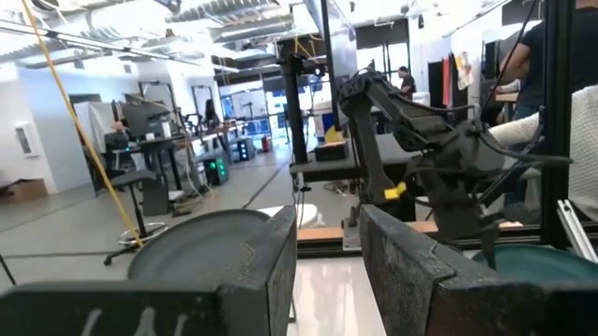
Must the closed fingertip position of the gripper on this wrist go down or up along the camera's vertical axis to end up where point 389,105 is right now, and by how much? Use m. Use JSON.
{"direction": "up", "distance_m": 0.136}

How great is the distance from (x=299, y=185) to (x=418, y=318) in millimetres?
1112

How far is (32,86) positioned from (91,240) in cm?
354.1

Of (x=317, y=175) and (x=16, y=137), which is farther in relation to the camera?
(x=16, y=137)

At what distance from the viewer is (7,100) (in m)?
4.893

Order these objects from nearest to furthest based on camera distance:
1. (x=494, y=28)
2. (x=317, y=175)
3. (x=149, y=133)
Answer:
(x=317, y=175) → (x=149, y=133) → (x=494, y=28)

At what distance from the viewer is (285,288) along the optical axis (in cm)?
8.4

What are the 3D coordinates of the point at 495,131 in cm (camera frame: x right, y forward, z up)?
(88.0, 135.8, 18.0)

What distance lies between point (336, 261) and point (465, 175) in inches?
14.68

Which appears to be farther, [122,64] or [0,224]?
[122,64]

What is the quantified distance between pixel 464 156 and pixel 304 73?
2.621 feet

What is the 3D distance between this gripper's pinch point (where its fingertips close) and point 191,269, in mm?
347

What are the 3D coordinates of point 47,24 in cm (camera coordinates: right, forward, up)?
(-356.9, 419.9, 205.3)

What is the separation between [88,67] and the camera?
17.081 feet

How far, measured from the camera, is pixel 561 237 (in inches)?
24.02

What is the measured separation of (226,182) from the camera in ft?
15.940

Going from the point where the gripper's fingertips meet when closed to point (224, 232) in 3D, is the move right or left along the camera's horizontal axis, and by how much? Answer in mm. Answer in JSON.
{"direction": "left", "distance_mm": 123}

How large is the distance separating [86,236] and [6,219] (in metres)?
2.183

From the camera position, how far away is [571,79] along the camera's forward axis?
0.565 metres

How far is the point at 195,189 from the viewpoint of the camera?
4220 millimetres

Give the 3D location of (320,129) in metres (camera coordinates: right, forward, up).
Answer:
(0.080, 1.244, 0.171)

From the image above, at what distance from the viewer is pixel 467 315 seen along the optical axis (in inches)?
1.87

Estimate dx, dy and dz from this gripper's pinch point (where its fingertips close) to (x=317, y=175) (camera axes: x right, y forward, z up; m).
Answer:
(0.045, 0.960, 0.004)

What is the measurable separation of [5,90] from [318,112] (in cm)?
616.9

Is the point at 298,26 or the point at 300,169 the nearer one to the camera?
the point at 300,169

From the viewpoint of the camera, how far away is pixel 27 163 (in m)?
5.089

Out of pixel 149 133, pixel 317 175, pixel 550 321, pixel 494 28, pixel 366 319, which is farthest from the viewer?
pixel 494 28
